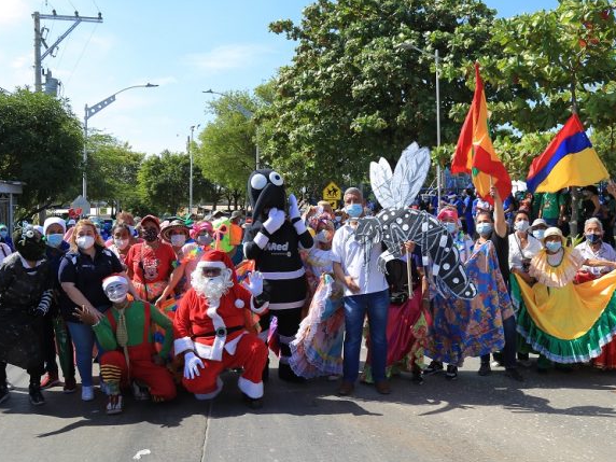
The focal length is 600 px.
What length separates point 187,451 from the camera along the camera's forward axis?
4308 millimetres

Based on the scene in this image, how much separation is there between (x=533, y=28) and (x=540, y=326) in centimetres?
434

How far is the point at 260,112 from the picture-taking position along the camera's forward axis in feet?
82.4

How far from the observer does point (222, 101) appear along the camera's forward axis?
4825 cm

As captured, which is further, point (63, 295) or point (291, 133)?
point (291, 133)

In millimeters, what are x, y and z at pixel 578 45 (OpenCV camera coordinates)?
(3741, -2560, 8279)

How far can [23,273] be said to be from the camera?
209 inches

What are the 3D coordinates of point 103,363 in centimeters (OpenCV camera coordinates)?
(-180, 117, 525)

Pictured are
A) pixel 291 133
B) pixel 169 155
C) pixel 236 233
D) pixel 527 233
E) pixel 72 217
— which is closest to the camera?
pixel 527 233

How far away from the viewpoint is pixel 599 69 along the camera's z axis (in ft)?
27.9

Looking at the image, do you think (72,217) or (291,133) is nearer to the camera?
(72,217)

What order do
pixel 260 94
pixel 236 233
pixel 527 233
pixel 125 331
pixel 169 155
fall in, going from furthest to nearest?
pixel 169 155
pixel 260 94
pixel 236 233
pixel 527 233
pixel 125 331

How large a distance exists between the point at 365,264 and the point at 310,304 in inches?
38.6

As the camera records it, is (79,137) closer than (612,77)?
No

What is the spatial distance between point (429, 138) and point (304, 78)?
16.3ft

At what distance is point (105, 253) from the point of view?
562cm

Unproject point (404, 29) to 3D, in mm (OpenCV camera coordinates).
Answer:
(3117, -6520, 19284)

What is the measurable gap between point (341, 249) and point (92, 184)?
2676 cm

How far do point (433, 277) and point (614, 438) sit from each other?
78.2 inches

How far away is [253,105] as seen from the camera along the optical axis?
48.2 m

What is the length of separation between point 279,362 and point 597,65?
6.07 meters

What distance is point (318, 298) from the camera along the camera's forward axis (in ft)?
19.3

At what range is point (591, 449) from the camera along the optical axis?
4.33m
